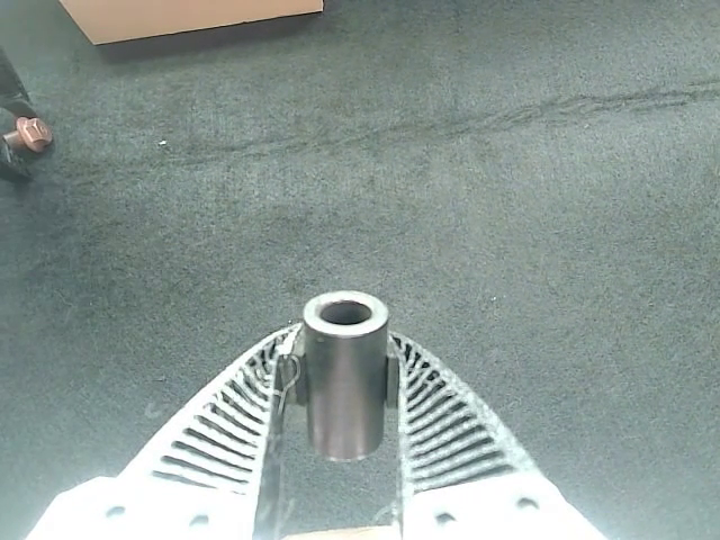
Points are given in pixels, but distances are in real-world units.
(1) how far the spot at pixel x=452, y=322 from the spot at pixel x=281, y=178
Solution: 131 mm.
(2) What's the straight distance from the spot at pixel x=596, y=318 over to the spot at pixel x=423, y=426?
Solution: 204 mm.
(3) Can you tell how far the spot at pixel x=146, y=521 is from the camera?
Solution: 73 mm.
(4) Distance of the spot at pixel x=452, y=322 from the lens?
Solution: 269 mm.
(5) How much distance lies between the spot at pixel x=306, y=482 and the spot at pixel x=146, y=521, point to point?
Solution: 184 mm.
